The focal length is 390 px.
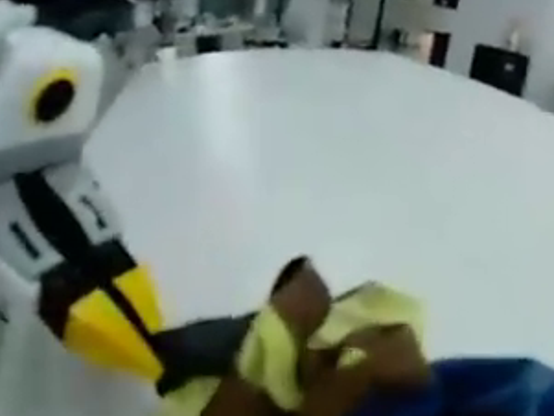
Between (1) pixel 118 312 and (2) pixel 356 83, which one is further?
(2) pixel 356 83

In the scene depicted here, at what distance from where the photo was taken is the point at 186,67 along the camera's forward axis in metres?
1.301

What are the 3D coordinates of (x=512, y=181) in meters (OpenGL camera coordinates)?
(0.302, 0.047, -0.440)

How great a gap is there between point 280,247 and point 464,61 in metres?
3.118

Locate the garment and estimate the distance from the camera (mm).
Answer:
(343, 409), 98 mm

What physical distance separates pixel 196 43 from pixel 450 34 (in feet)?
10.486

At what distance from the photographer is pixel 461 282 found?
10.31 inches

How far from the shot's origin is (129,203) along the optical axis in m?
0.393

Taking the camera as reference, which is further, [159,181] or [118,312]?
[159,181]

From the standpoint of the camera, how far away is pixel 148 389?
19.5 centimetres

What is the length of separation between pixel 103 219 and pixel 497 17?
10.202 ft

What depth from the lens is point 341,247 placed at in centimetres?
30.6

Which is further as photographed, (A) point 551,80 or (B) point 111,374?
(A) point 551,80

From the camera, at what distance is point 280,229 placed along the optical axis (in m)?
0.332

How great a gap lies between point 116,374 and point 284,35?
19.306 ft

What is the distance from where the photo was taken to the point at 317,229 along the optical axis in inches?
13.05

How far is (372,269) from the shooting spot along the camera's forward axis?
279 millimetres

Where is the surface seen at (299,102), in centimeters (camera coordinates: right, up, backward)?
(3.3, 20.9, -74.5)
